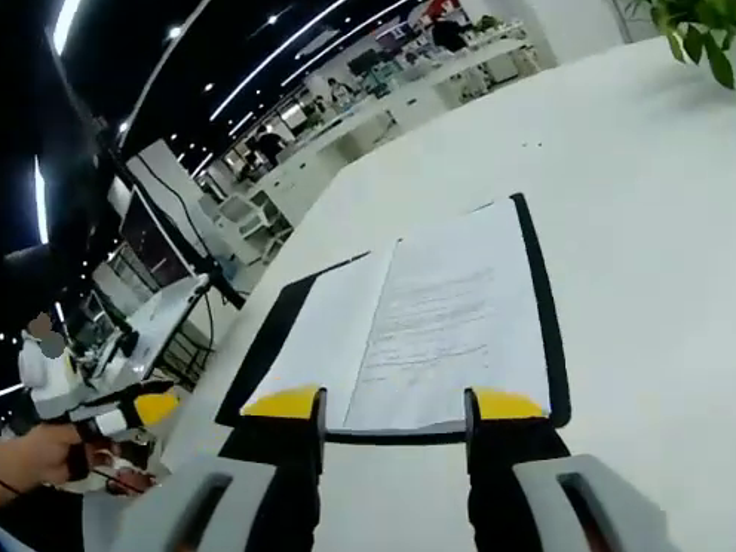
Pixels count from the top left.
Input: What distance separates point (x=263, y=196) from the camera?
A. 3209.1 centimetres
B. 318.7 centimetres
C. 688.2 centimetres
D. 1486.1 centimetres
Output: B
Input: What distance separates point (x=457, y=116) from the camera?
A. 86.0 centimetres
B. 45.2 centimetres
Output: A
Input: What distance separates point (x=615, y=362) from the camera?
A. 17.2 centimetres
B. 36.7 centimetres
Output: A
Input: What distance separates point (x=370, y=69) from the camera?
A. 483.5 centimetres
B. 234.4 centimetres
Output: A
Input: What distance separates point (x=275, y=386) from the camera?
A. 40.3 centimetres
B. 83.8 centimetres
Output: A
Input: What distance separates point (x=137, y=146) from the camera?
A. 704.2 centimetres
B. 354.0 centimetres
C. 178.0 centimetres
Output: B
